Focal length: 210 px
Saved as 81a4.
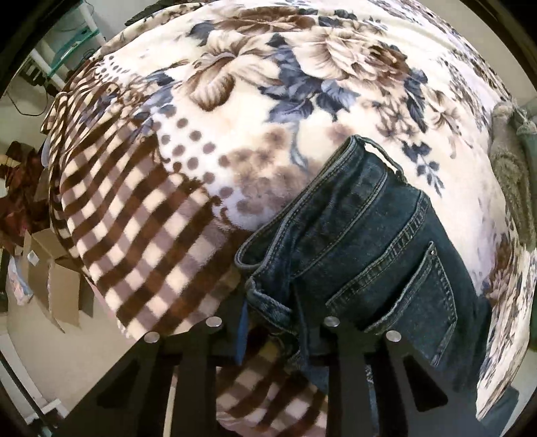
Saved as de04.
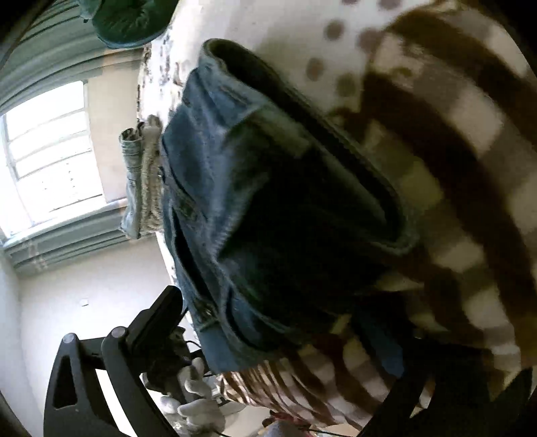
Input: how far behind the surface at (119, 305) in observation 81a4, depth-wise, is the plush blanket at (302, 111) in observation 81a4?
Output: 4.3 centimetres
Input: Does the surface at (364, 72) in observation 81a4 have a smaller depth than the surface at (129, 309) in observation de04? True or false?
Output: true
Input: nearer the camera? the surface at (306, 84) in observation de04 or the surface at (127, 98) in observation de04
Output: the surface at (306, 84) in observation de04
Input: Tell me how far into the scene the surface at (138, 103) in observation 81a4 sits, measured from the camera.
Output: 17.5 centimetres
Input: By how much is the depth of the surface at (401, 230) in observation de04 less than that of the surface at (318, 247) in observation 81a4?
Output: 5.7 centimetres
